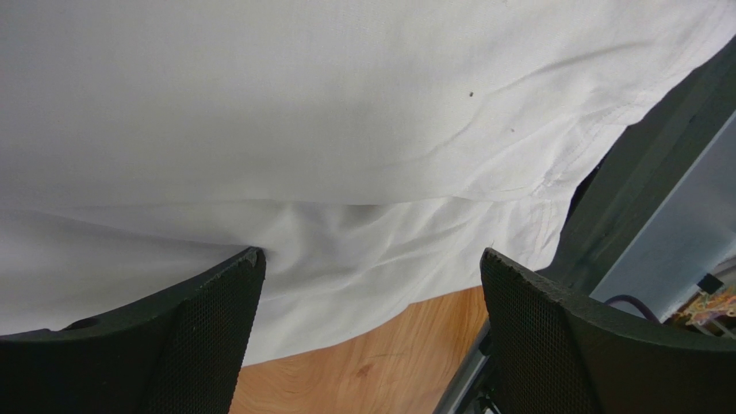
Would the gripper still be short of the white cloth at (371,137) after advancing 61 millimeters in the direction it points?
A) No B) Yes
A
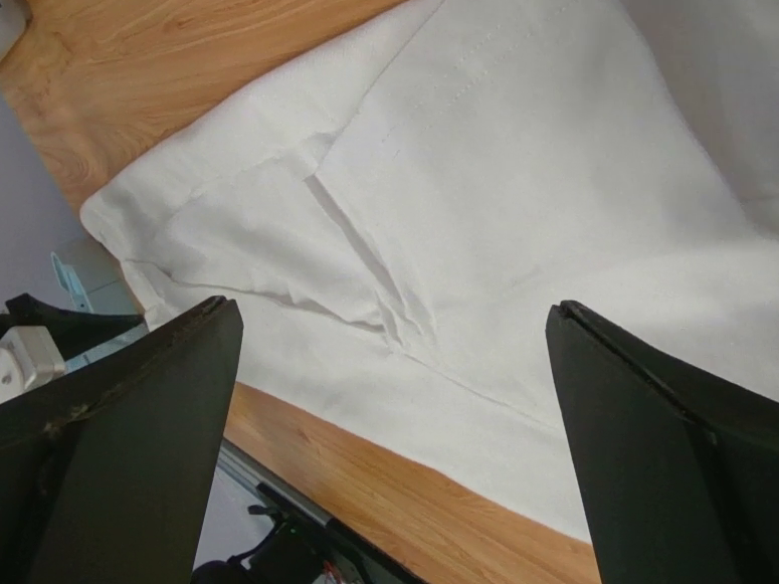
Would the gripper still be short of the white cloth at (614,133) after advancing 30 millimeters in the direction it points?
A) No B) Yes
B
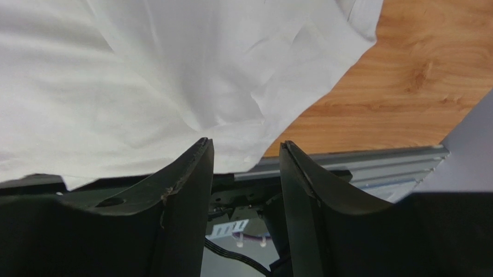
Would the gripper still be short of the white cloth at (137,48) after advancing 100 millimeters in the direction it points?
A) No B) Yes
A
